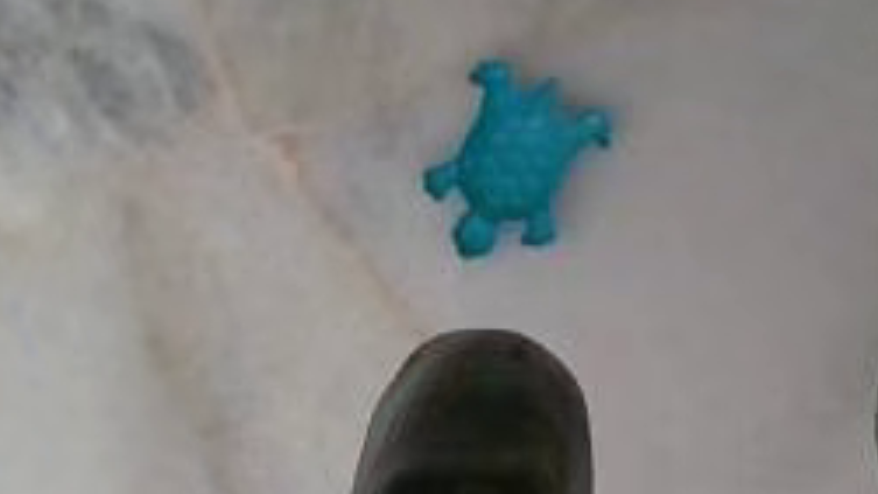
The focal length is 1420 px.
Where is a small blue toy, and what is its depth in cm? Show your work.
Location: (515, 159)
Endpoints: (469, 256), (552, 82)
Size in the image = √((552 − 469)² + (256 − 82)²) = 193 px
Real size ≈ 9.1 cm
Distance = focal length × real size / size in the image = 1420 × 9.1 / 193 = 67.0 cm
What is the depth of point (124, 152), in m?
0.66
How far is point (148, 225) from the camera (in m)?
0.66
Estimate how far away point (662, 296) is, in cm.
67.1
